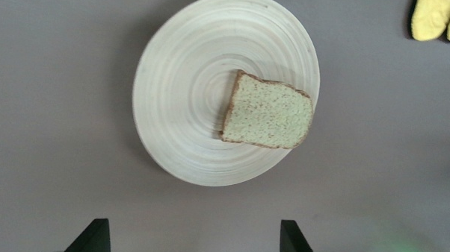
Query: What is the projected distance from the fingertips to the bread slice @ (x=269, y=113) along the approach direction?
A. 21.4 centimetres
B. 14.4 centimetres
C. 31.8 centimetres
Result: C
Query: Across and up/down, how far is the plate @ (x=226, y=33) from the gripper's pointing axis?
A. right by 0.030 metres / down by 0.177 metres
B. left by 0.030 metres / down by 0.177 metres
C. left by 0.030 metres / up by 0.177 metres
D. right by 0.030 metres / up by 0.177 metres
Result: D
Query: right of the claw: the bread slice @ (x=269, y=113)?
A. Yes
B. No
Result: A
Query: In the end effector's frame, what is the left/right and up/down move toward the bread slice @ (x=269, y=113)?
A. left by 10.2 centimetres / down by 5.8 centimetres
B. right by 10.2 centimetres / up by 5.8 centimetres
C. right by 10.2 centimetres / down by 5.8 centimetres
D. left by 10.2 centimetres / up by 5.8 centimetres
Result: B
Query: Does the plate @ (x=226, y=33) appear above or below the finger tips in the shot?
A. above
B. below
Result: A
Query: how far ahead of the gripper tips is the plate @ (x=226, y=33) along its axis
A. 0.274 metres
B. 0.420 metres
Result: A
